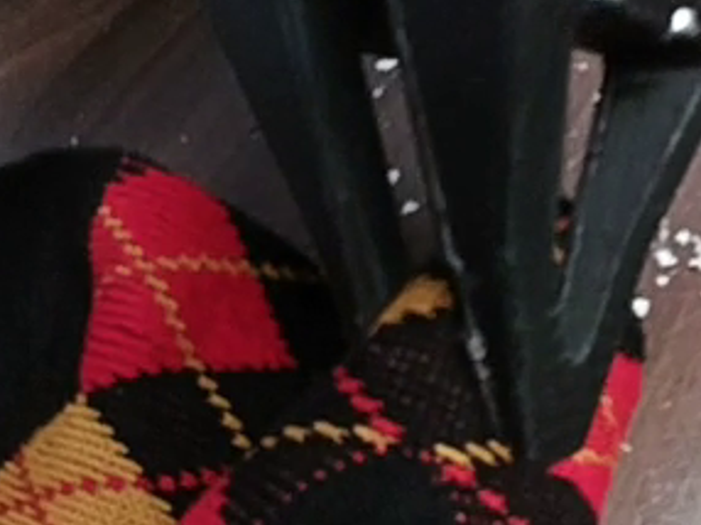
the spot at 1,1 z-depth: 9.3 in.
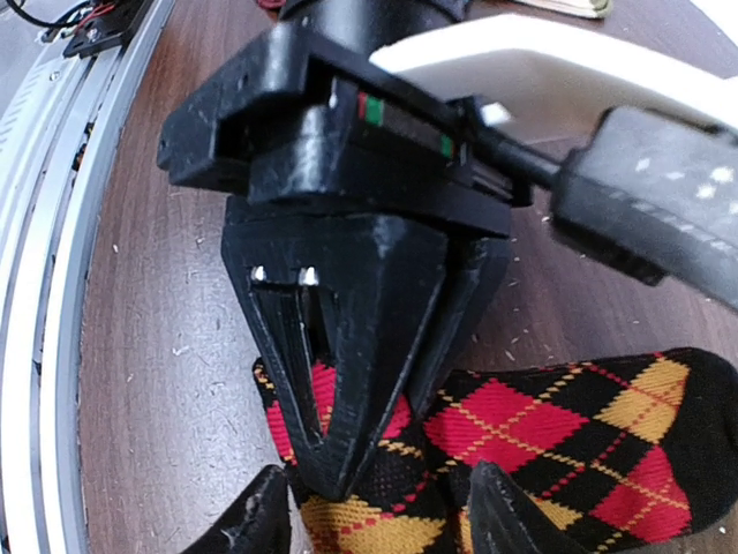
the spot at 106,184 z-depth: 6.8 in.
